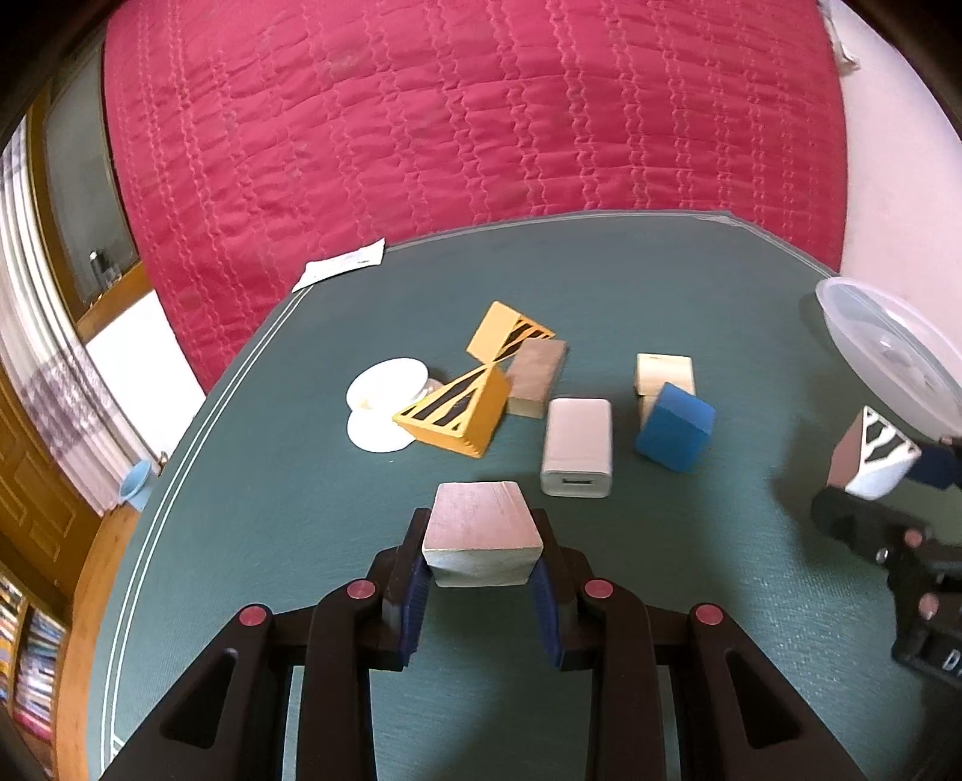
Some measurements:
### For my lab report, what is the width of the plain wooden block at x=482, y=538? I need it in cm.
3.0 centimeters

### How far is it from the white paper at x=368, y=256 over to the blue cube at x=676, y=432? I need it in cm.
51.4 centimeters

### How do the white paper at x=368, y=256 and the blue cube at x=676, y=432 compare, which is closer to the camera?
the blue cube

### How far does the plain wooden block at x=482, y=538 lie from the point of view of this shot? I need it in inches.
3.7 inches

